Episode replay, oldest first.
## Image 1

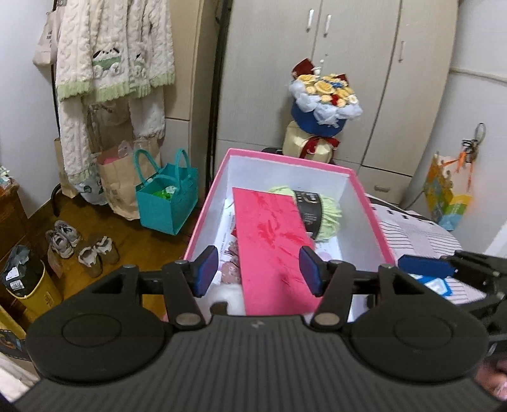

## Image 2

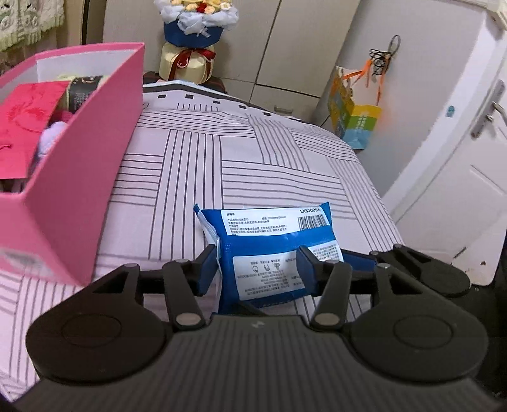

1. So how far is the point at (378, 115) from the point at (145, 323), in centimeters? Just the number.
79.7
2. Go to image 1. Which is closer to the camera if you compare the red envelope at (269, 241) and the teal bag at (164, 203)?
red envelope
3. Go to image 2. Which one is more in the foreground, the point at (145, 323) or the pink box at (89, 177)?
point at (145, 323)
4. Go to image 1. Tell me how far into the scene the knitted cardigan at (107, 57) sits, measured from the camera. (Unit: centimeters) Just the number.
58.7
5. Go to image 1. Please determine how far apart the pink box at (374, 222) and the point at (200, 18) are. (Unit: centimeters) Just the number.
108.9
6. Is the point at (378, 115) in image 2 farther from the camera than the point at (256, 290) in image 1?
Yes
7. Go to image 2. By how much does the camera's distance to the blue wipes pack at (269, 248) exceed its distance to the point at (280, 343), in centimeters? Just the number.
11.0
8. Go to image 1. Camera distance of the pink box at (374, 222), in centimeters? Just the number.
26.7
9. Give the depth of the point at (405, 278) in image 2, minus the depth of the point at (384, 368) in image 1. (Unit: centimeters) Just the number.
4.1
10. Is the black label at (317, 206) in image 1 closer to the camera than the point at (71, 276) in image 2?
No
